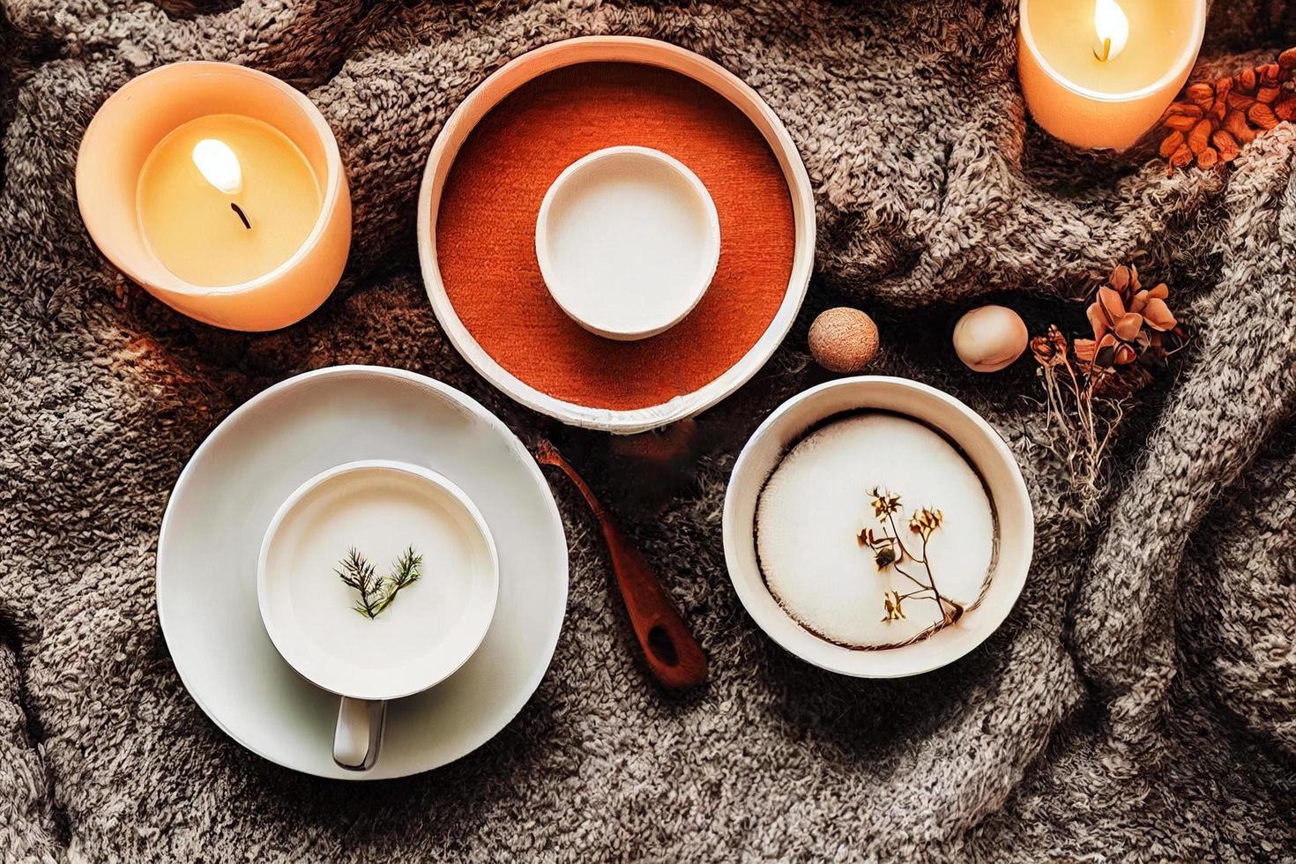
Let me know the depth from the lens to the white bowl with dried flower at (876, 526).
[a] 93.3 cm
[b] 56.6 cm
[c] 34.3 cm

b

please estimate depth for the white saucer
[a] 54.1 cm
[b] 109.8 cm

a

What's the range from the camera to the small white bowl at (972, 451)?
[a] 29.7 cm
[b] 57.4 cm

b

